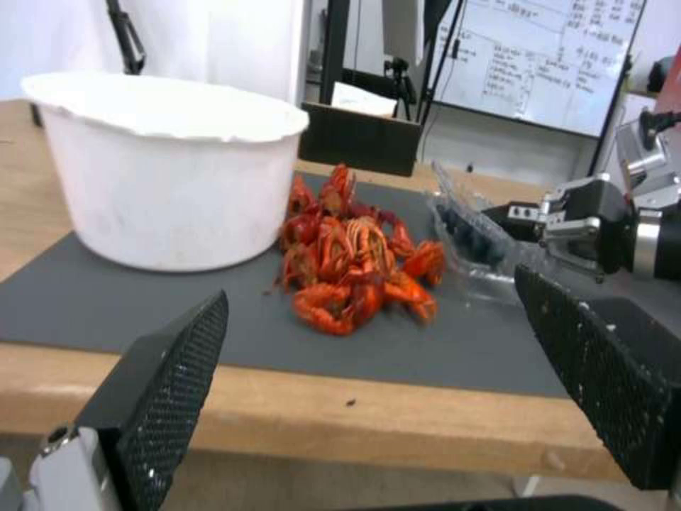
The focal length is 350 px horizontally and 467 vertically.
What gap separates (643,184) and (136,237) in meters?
0.410

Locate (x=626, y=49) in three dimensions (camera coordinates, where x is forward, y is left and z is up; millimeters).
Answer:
(2442, -2044, 1126)

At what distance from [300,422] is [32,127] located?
589mm

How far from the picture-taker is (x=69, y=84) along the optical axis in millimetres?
295

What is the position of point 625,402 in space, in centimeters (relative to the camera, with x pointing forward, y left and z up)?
(7.3, -6.1, -2.3)

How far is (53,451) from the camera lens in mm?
63

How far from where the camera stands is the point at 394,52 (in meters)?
1.451

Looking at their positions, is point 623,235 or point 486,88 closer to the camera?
point 623,235

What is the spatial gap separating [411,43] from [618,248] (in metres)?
1.097

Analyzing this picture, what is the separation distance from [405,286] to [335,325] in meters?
0.080

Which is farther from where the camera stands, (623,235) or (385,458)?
(623,235)

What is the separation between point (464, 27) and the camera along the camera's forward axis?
7.600ft

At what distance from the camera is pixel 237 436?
191 millimetres

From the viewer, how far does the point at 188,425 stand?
93 mm

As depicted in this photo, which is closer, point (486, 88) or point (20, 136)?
point (20, 136)

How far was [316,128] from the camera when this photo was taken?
2.035ft

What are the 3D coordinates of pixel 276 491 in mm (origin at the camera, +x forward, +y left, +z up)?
(1002, 186, -508)

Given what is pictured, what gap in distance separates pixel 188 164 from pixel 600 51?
3132 mm

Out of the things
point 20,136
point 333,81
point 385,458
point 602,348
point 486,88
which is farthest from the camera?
point 486,88

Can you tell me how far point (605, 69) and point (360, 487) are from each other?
282.0 centimetres

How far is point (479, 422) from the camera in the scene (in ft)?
0.682

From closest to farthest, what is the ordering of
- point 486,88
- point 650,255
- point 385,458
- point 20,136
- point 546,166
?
point 385,458
point 650,255
point 20,136
point 486,88
point 546,166

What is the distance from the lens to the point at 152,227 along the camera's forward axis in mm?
253
